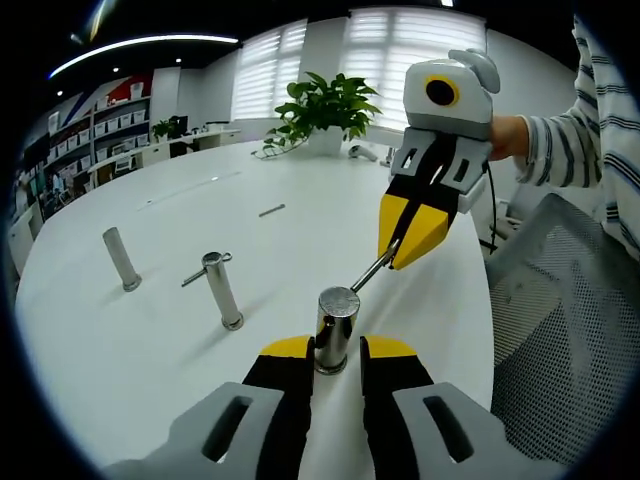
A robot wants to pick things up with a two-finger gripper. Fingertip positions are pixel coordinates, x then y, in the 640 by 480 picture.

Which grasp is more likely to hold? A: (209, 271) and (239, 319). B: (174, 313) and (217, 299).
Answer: A

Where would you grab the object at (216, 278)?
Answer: [[188, 341], [241, 260]]

